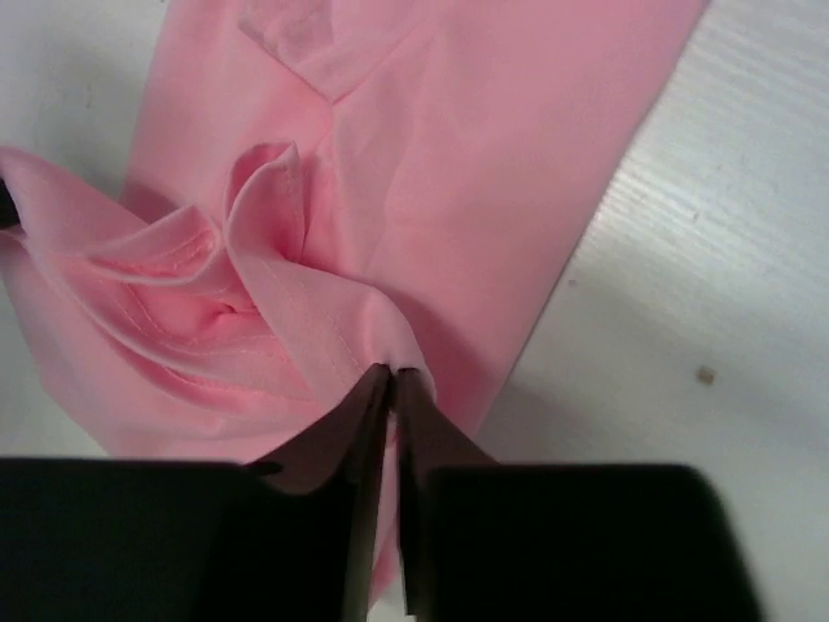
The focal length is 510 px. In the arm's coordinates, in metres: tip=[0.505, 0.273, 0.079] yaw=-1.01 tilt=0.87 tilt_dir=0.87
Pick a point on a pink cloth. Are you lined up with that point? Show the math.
Pink cloth: pixel (384, 171)
Going straight down, the gripper lands at: (446, 352)
Offset right in the image ≈ -0.025 m
Offset up in the image ≈ 0.070 m
Image right, in the arm's axes = (cos(yaw), sin(yaw)) = (cos(-1.01), sin(-1.01)) = (0.532, -0.847)
Image up, in the arm's axes = (-sin(yaw), cos(yaw)) = (0.847, 0.532)
Move = offset right × image right + offset up × image up = -0.025 × (0.532, -0.847) + 0.070 × (0.847, 0.532) = (0.046, 0.058) m
Target = tip + move = (0.505, 0.273) + (0.046, 0.058) = (0.551, 0.331) m
Length of the move = √(0.046² + 0.058²) = 0.074 m
Lined up (within 0.02 m)? 0.074 ≥ 0.02, so no
